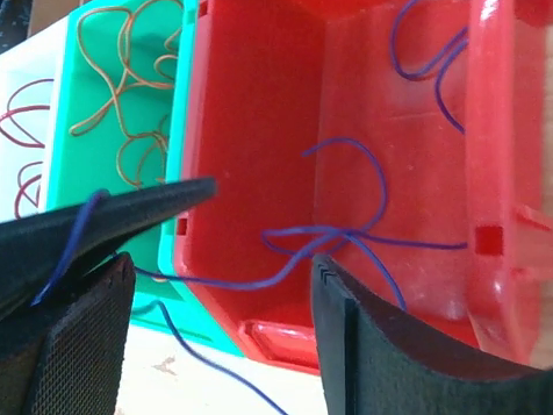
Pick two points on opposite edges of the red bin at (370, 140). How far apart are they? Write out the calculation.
Real size ≈ 13.0 cm
Edge pixels: (186, 138), (542, 143)
Apparent size = sqrt((542 - 186)^2 + (143 - 138)^2) = 356 px
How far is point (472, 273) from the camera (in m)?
0.119
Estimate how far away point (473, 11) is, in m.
0.127
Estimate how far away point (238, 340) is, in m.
0.213
